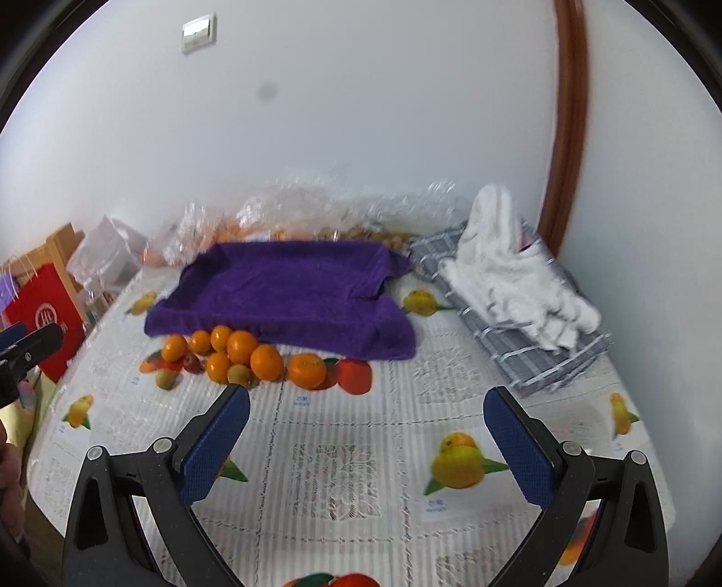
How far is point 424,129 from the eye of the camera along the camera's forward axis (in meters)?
0.48

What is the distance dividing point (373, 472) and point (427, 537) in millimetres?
79

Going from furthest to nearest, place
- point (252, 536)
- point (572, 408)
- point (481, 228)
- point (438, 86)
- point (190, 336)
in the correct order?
point (438, 86)
point (481, 228)
point (190, 336)
point (572, 408)
point (252, 536)

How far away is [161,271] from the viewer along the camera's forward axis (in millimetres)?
489

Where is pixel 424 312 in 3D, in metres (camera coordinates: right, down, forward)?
(0.090, 0.026, 0.390)

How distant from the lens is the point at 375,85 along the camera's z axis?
1.407 ft

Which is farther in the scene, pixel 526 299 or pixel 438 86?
pixel 438 86

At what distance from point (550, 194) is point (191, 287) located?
0.76 meters

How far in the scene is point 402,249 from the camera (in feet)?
1.71

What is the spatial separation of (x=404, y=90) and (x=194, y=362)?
1.881 ft

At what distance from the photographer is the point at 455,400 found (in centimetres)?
27.1

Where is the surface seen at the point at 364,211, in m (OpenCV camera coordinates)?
(0.006, -0.141, 0.465)

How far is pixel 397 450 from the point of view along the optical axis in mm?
229

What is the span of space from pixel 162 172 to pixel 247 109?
0.910 feet

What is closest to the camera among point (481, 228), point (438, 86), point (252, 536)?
point (252, 536)

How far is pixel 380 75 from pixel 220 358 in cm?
54.6

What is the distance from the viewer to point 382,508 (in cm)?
18.2

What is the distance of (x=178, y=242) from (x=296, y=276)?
283 mm

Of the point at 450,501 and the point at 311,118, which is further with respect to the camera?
the point at 311,118

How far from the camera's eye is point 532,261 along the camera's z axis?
0.32 m

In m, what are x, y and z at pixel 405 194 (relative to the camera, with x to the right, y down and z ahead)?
(0.074, -0.168, 0.446)

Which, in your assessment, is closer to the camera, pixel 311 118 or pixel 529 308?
pixel 529 308

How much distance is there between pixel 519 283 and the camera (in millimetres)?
318
